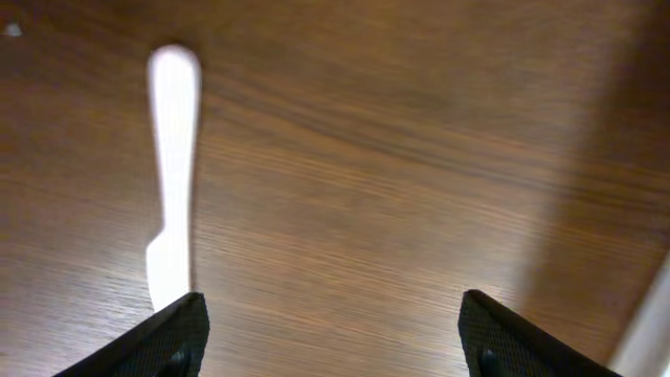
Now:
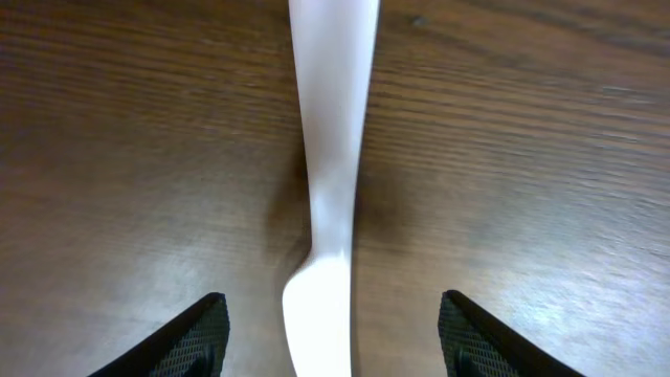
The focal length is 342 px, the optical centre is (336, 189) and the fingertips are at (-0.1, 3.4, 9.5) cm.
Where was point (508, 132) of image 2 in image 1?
[267, 169]
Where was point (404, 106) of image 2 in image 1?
[213, 151]
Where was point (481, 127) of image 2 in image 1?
[253, 165]
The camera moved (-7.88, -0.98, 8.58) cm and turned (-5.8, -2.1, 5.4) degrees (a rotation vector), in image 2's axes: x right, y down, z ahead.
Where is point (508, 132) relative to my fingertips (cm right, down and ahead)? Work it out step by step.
Same point in image 1: (267, 169)
Lens distortion: small
With the camera's turn undone = (267, 169) rotated by (5.8, 2.1, -5.4) degrees = (276, 140)
Parallax in x = 276 − 508 = -232 px
Pixels from centre = 276 − 336 = -60 px
Depth = (focal length × move right − pixels from centre × move ahead) ÷ parallax = (342 × (-7.88) − (-60) × 8.58) ÷ (-232) = (-2694.96 − (-514.8)) ÷ (-232) = -2180.16 ÷ (-232) = 9.4 cm
Right of the camera = (x − centre x) × depth ÷ focal length = (508 − 336) × 9.4 ÷ 342 = 4.7 cm
Down from the camera = (y − centre y) × depth ÷ focal length = (132 − 189) × 9.4 ÷ 342 = -1.6 cm
From the fingertips = (right, down, depth) − fingertips = (4.7, -1.6, 9.4) − (-0.1, 3.4, 9.5) = (4.8, -5.0, -0.1) cm
If I closed now, would that point be between the fingertips? no
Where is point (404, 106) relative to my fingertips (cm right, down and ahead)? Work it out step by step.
Same point in image 1: (213, 151)
Lens distortion: small
With the camera's turn undone = (213, 151) rotated by (5.8, 2.1, -5.4) degrees = (221, 127)
Parallax in x = 221 − 404 = -183 px
Pixels from centre = 221 − 336 = -115 px
Depth = (focal length × move right − pixels from centre × move ahead) ÷ parallax = (342 × (-7.88) − (-115) × 8.58) ÷ (-183) = (-2694.96 − (-986.7)) ÷ (-183) = -1708.26 ÷ (-183) = 9.3 cm
Right of the camera = (x − centre x) × depth ÷ focal length = (404 − 336) × 9.3 ÷ 342 = 1.8 cm
Down from the camera = (y − centre y) × depth ÷ focal length = (106 − 189) × 9.3 ÷ 342 = -2.3 cm
From the fingertips = (right, down, depth) − fingertips = (1.8, -2.3, 9.3) − (-0.1, 3.4, 9.5) = (1.9, -5.7, -0.2) cm
If I closed now, would that point be between the fingertips? no
